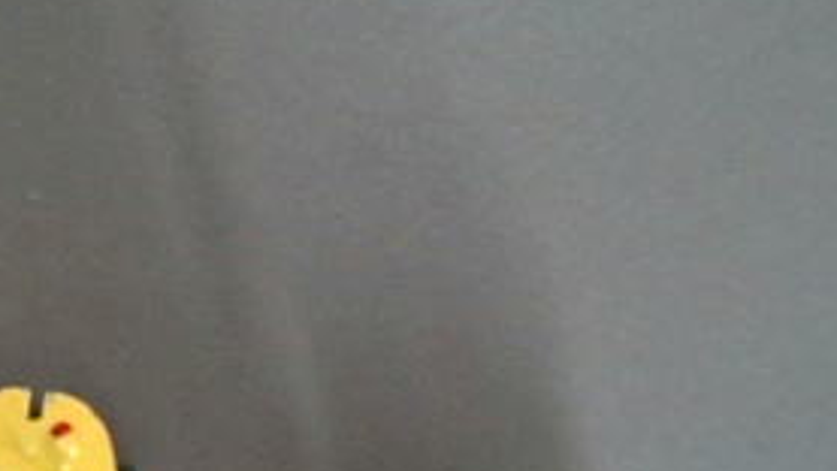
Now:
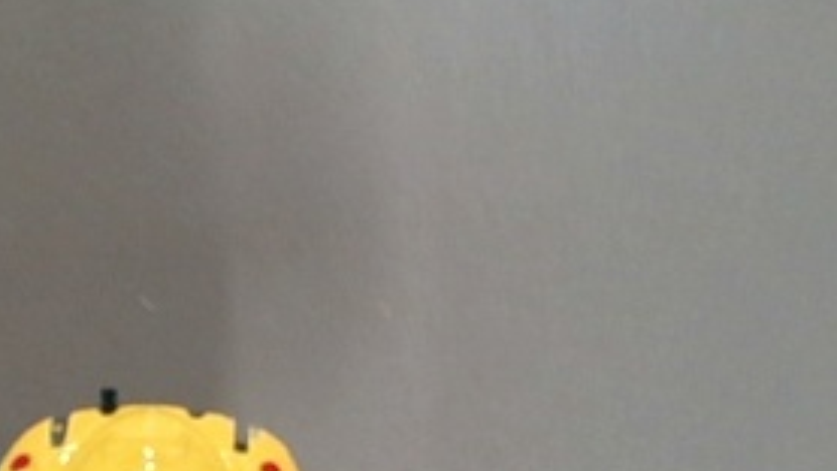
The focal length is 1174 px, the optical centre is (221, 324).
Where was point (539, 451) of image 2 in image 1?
[574, 157]
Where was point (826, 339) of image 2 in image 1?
out of view
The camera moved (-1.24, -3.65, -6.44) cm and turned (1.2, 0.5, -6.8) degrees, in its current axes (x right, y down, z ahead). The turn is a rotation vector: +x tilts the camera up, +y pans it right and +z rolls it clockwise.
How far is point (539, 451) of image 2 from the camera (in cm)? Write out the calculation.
In image 1: (574, 157)
Lens distortion: small
Without the rotation = (574, 157) rotated by (-1.2, -0.5, 6.8) degrees = (578, 224)
Disparity in y = 224 − 451 = -227 px
Pixels from centre = 224 − 324 = -100 px
Depth = (focal length × move down − pixels from centre × move ahead) ÷ disparity = (1174 × (-3.65) − (-100) × (-6.44)) ÷ (-227) = (-4285.1 − 644) ÷ (-227) = -4929.1 ÷ (-227) = 21.7 cm
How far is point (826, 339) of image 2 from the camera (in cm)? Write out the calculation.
In image 1: out of view, so can't triangulate
Depth by eye ≈ 21.1 cm
